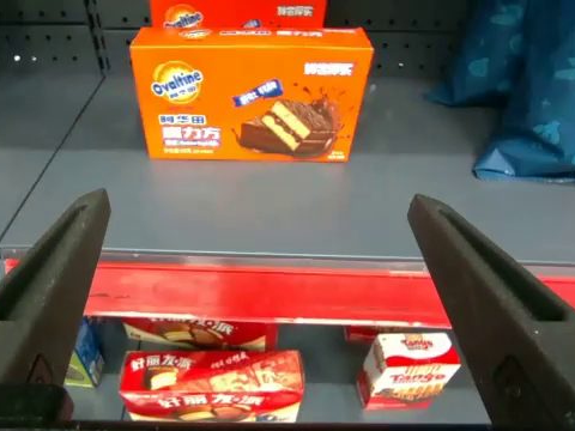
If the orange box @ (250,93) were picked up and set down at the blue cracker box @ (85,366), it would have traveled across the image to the left.
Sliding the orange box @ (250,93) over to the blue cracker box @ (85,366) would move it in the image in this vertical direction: down.
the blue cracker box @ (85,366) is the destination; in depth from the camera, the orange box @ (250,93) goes farther
